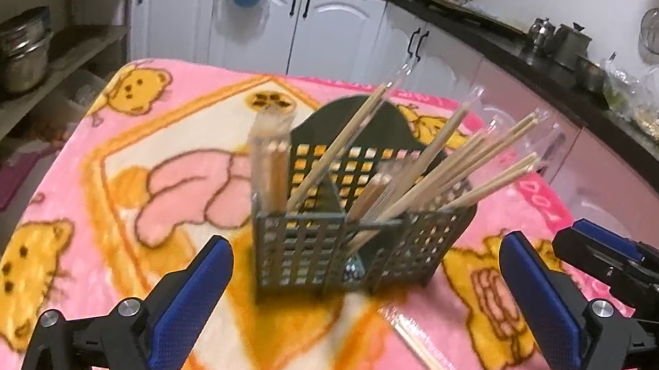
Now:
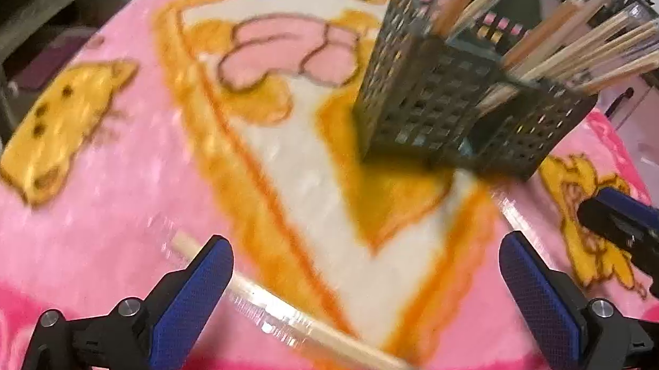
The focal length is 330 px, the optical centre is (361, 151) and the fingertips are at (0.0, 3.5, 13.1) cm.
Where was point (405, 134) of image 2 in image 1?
[286, 279]
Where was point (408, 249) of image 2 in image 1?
out of view
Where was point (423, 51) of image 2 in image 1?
[269, 225]
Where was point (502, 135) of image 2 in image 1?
[379, 263]
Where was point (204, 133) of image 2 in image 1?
[130, 290]
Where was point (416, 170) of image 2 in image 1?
[306, 302]
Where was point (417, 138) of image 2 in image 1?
[298, 279]
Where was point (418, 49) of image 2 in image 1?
[263, 225]
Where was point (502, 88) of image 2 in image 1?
[362, 232]
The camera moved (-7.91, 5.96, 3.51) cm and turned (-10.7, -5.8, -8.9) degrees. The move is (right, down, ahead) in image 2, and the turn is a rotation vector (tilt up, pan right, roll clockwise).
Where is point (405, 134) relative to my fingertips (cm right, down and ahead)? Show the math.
In image 1: (286, 279)
Lens distortion: too large to triangulate
Depth ≈ 24.0 cm
Right of the camera = (x - centre x) × depth / focal length = (405 - 361) × 24.0 / 330 = 3.2 cm
Down from the camera = (y - centre y) × depth / focal length = (134 - 151) × 24.0 / 330 = -1.2 cm
From the fingertips = (right, down, depth) - fingertips = (3.2, -1.2, 24.0) - (0.0, 3.5, 13.1) = (3.2, -4.7, 10.9) cm
Between the fingers? no
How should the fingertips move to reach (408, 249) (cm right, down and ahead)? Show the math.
In image 1: out of view, so can't triangulate
Depth ≈ 20.3 cm
Right of the camera ≈ 3.1 cm
Down from the camera ≈ 6.3 cm
From the fingertips = (right, down, depth) - fingertips = (3.1, 6.3, 20.3) - (0.0, 3.5, 13.1) = (3.1, 2.8, 7.2) cm
Between the fingers? no
